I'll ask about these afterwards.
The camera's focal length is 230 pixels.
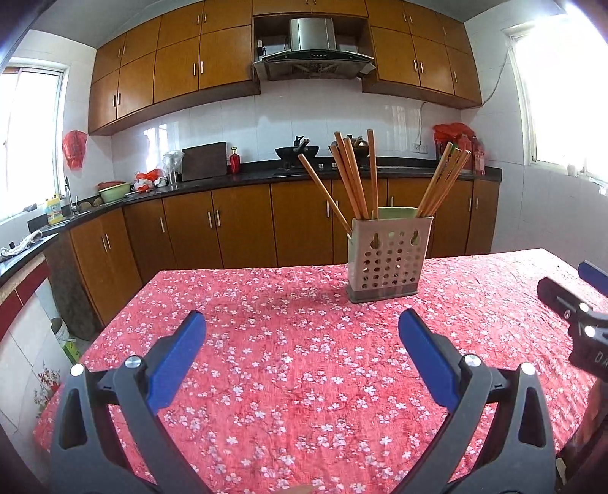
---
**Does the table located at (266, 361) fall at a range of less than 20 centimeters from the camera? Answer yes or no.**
no

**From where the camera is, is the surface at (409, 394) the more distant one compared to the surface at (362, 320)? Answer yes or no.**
no

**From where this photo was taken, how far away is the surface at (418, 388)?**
The depth is 20.2 centimeters.

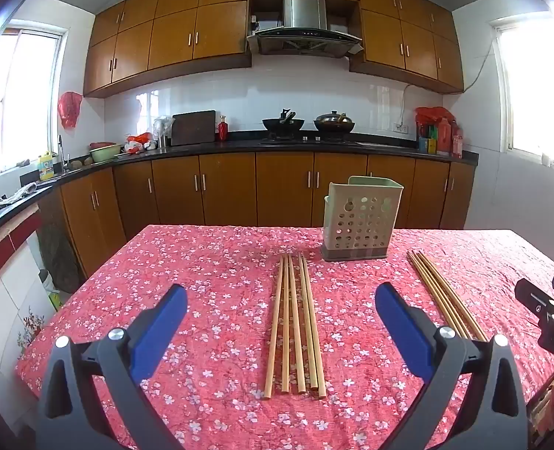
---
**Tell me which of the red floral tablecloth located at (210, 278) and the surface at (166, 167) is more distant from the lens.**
The surface at (166, 167), it's more distant.

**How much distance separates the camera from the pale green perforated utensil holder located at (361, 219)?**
About 36.5 centimeters.

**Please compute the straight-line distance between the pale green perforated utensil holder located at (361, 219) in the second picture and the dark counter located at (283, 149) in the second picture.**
Somewhere around 113.2 centimeters.

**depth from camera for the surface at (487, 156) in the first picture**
Close to 153.7 centimeters.

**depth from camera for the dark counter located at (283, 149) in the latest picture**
Around 138.8 centimeters.

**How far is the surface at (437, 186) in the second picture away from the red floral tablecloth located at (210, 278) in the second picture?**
It's about 184.5 centimeters.

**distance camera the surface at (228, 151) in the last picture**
Approximately 138.4 centimeters.

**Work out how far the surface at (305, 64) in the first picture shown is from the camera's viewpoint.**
Close to 130.1 centimeters.

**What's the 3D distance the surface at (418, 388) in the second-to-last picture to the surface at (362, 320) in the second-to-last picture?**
I'd say 14.3 centimeters.

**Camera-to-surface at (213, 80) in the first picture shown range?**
Its depth is about 125.6 centimeters.

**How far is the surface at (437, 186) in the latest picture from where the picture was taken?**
Estimated at 147.9 centimeters.

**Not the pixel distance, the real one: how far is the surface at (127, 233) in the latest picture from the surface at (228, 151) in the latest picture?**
Approximately 110.9 centimeters.

